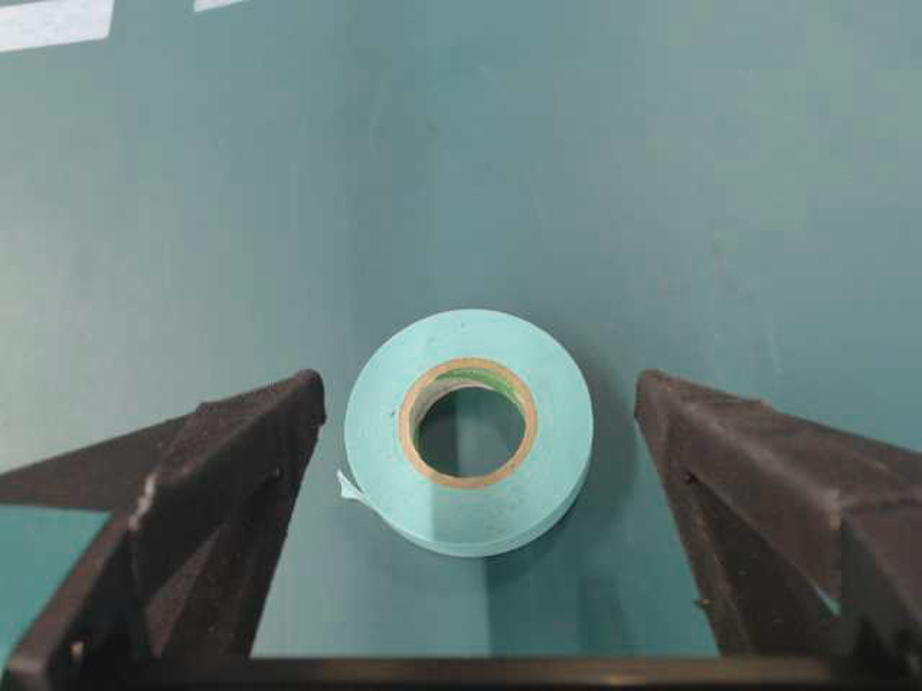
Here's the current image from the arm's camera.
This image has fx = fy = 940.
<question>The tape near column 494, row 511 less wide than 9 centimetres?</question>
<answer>Yep.</answer>
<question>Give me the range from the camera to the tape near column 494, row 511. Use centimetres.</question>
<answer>19.2 centimetres.</answer>
